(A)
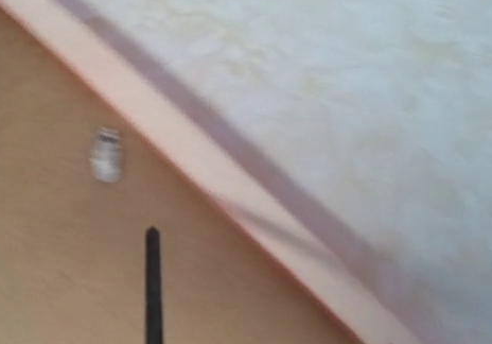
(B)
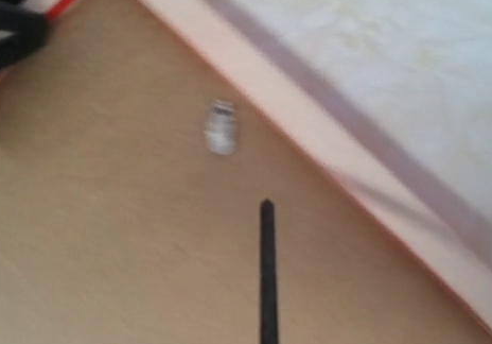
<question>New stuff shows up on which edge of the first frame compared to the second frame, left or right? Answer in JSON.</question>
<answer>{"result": "right"}</answer>
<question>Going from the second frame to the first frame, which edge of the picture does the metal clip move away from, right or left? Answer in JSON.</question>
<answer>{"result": "right"}</answer>
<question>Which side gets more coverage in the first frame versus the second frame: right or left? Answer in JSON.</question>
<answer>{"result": "right"}</answer>
